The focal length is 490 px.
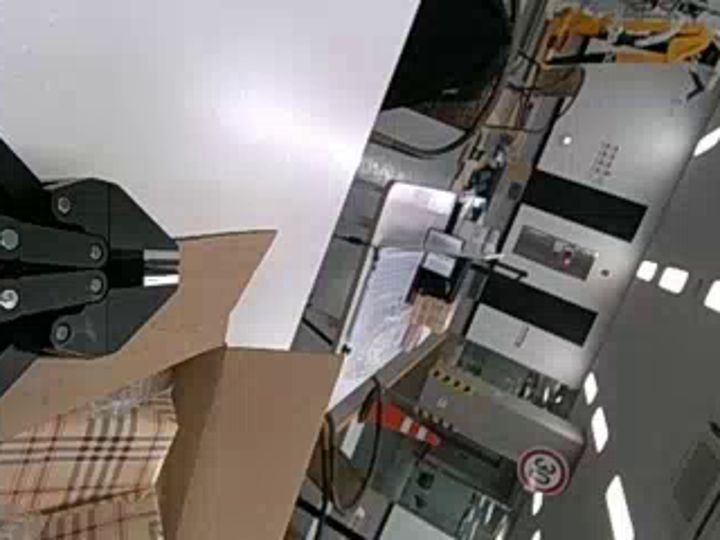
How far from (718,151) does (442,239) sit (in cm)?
801.8

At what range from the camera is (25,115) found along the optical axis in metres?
0.236

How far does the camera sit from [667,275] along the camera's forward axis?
7042 millimetres

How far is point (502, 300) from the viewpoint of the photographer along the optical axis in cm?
1035.3

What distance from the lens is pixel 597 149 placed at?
9412 mm

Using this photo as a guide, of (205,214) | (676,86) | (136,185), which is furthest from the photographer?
(676,86)

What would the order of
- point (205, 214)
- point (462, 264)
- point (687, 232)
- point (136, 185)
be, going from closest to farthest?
1. point (136, 185)
2. point (205, 214)
3. point (462, 264)
4. point (687, 232)

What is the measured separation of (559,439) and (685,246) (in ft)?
11.458

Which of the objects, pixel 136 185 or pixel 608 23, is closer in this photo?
pixel 136 185

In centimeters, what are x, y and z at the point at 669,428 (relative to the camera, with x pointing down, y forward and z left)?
(153.7, 459.0, -299.2)

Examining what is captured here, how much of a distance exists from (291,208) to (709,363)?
5151mm

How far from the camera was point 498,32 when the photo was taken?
1.056 m

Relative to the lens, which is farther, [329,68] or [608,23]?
[608,23]

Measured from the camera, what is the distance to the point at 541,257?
10013 millimetres

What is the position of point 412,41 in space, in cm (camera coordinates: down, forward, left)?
(-51.0, 107.6, -11.8)

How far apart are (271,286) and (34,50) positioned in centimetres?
30.5

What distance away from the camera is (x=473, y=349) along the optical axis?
10.669 metres

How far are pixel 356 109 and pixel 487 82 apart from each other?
0.733 m

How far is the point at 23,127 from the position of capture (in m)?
0.237

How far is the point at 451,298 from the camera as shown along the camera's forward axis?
1583 mm

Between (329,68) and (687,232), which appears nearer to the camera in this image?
(329,68)

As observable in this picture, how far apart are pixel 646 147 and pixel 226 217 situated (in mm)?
10553

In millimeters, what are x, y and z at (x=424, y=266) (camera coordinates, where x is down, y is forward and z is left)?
(-10, 1447, -192)
